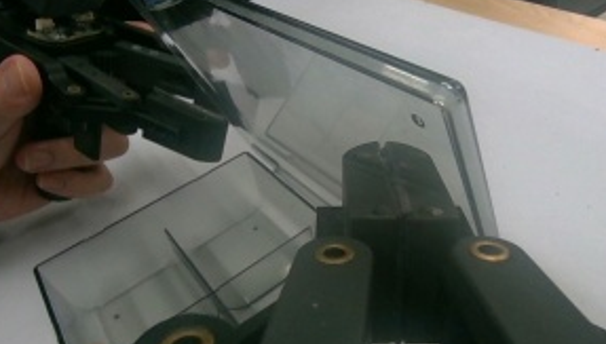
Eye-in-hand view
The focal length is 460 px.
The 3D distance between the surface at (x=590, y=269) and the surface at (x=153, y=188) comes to 28.0 cm.
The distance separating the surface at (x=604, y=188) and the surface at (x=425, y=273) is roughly 23.7 cm.
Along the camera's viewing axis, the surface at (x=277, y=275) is 25.3 cm out.
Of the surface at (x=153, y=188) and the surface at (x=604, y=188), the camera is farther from the surface at (x=153, y=188).
